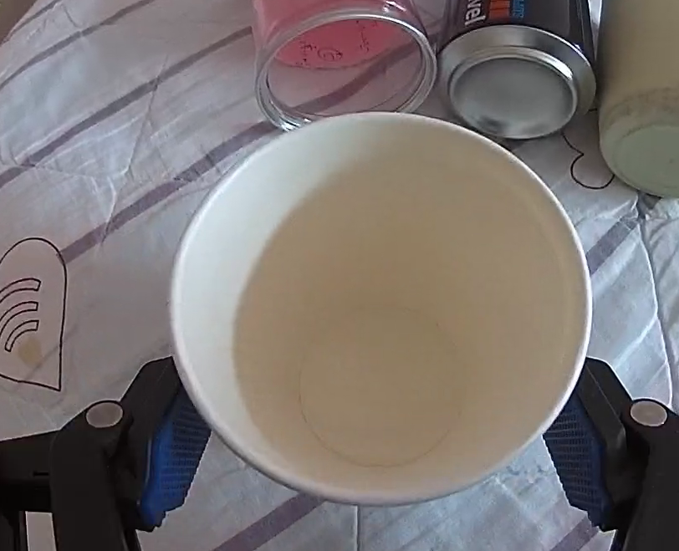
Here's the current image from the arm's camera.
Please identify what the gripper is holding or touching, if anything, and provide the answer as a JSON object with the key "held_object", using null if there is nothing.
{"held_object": "white paper cup"}
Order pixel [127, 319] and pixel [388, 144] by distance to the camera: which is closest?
pixel [388, 144]
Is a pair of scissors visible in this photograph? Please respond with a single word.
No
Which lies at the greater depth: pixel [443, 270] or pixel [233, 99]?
pixel [233, 99]
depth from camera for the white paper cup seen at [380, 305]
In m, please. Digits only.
0.134
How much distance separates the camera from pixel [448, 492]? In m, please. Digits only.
0.072
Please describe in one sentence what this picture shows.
Two black gripper fingers with blue pads are positioned on either side of an empty white paper cup above a pale striped cloth with printed outlines, with a clear and pink container, a dark can and a pale greenish container at the top of the view.
